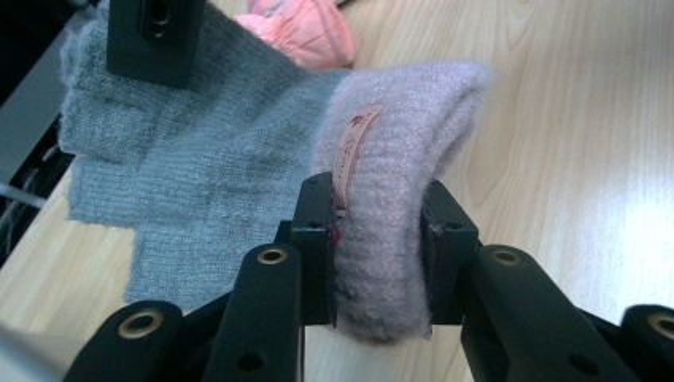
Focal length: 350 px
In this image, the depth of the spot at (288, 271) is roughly 6.4 cm.
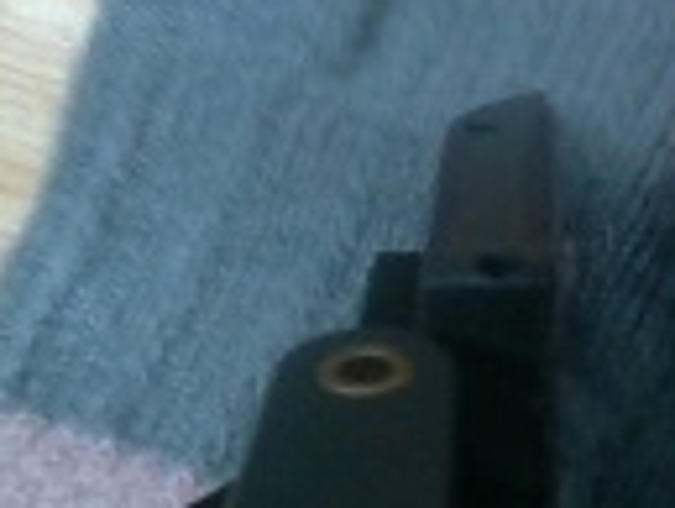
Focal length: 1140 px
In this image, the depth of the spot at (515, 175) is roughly 8.5 cm.
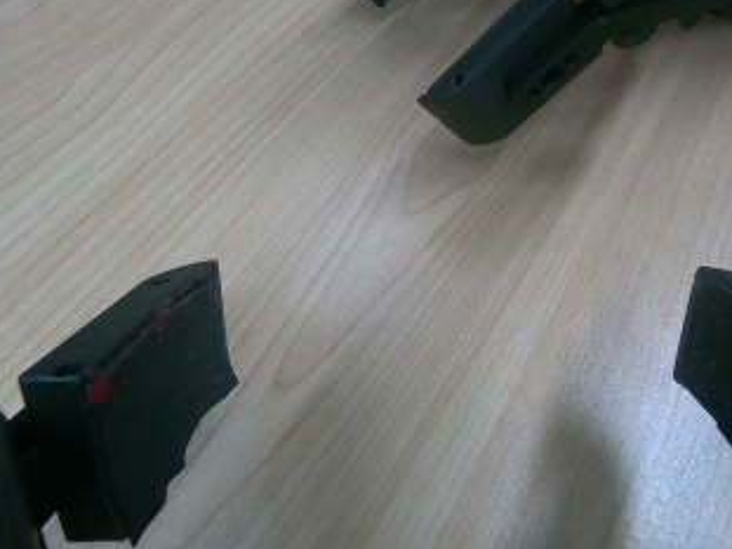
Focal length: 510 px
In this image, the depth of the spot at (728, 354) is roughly 7.8 cm.
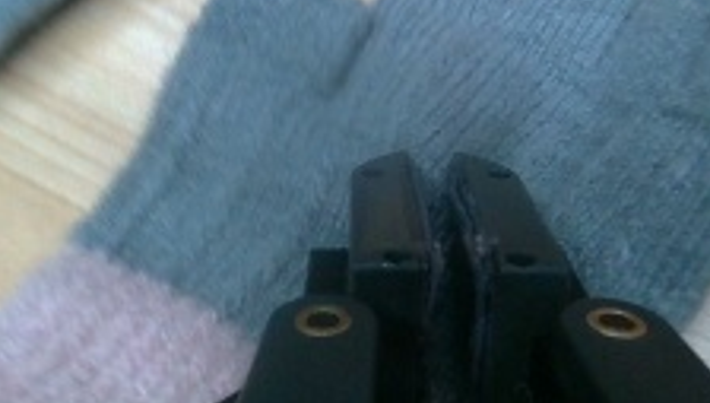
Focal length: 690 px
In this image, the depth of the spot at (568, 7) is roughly 11.5 cm.
